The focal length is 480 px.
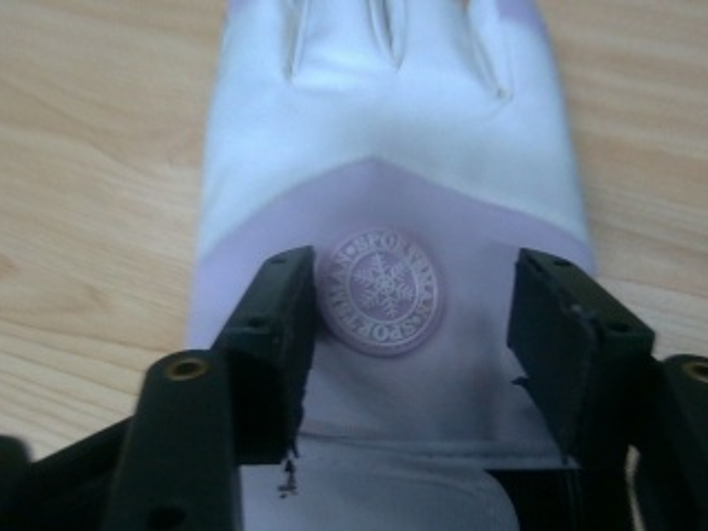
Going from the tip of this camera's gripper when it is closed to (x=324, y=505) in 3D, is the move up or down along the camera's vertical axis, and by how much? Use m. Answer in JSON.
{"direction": "down", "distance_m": 0.043}

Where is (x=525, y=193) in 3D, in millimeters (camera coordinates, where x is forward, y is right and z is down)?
(108, 39, -16)

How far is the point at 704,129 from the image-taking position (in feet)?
0.51

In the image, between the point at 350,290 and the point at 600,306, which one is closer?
the point at 600,306

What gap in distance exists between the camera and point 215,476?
0.05 metres

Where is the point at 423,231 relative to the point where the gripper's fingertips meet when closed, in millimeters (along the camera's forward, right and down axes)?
(-7, 4, -14)

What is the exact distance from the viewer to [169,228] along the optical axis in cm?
16.1

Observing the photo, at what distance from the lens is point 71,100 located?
7.35 inches

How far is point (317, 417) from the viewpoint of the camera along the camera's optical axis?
0.334ft

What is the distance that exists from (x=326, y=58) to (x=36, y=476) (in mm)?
116

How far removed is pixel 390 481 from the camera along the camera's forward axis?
95 millimetres

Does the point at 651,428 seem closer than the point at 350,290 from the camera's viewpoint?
Yes

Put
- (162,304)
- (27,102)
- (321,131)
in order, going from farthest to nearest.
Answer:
1. (27,102)
2. (162,304)
3. (321,131)

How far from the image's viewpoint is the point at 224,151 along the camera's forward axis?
0.13 meters

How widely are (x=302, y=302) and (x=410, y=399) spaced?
3.2 centimetres

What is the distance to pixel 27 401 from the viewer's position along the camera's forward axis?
0.14 meters

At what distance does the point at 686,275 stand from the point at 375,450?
107mm

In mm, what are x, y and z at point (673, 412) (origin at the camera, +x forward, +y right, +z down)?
(59, 40, 19)

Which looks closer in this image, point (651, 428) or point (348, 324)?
point (651, 428)

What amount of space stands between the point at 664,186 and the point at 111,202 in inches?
7.19

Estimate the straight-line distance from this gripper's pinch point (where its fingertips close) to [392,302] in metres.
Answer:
0.01

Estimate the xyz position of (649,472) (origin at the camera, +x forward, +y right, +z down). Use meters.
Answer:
(0.063, 0.039, 0.028)

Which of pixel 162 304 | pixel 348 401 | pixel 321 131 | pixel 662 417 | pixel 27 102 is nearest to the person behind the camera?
pixel 662 417

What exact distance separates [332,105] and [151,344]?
0.291 ft

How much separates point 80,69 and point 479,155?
0.17m

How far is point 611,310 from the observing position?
0.237ft

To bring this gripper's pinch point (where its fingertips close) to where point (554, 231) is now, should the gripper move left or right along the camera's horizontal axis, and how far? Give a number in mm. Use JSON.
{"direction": "right", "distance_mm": 34}
